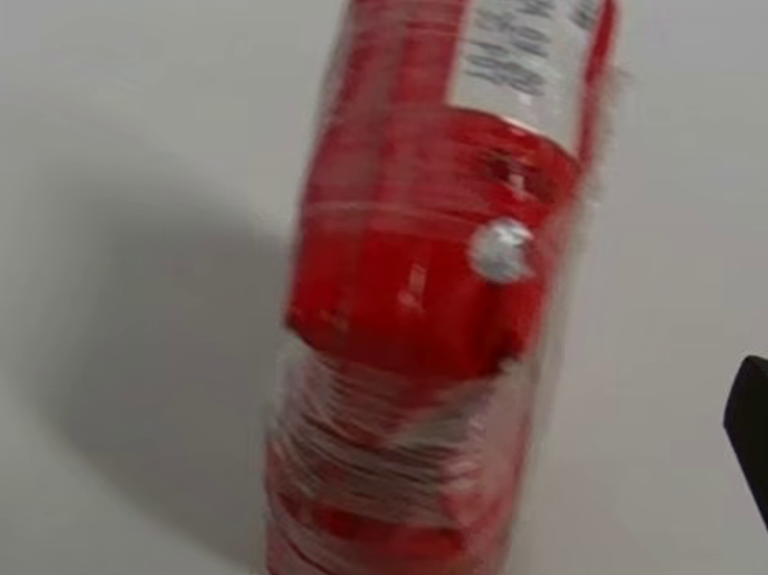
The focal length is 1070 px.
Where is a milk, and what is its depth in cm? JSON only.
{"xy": [431, 311], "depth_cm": 10.0}
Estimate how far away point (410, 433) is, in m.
0.114
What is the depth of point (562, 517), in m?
0.179
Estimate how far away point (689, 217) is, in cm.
20.2
